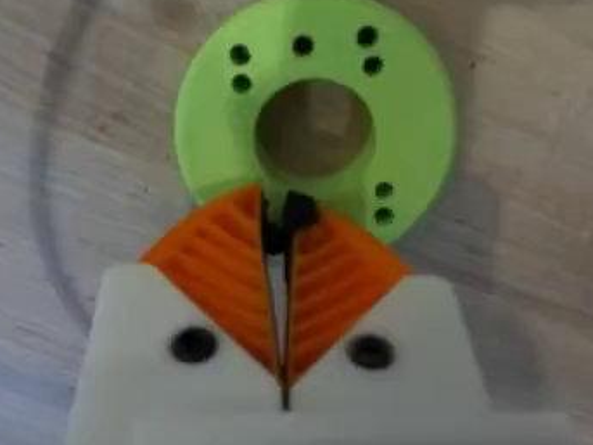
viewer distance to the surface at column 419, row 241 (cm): 23
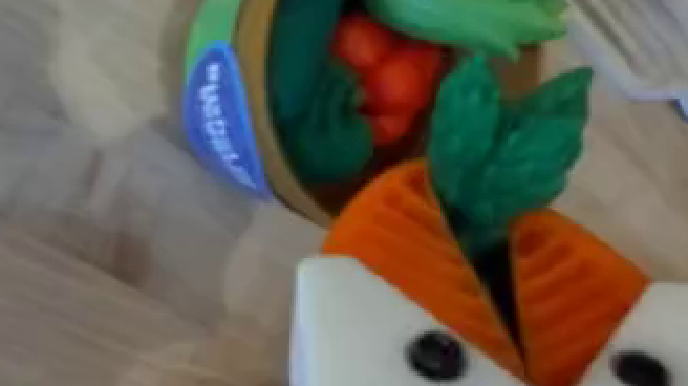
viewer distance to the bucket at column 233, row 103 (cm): 27
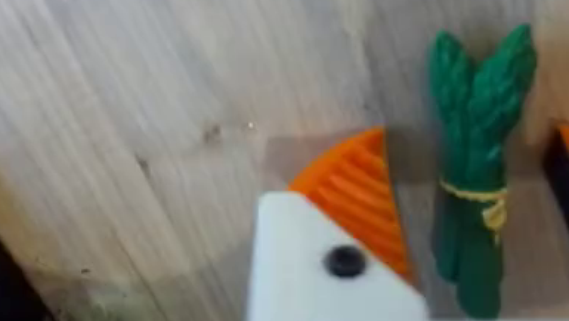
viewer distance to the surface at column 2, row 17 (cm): 18
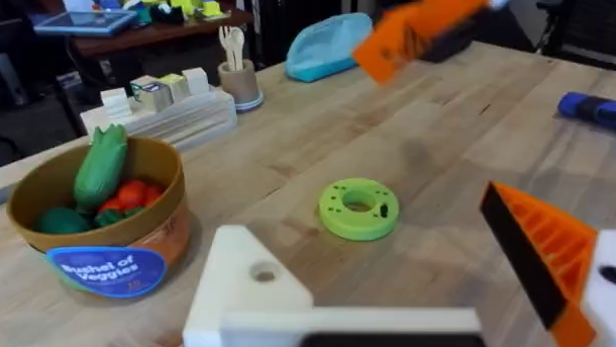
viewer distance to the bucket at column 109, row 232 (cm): 27
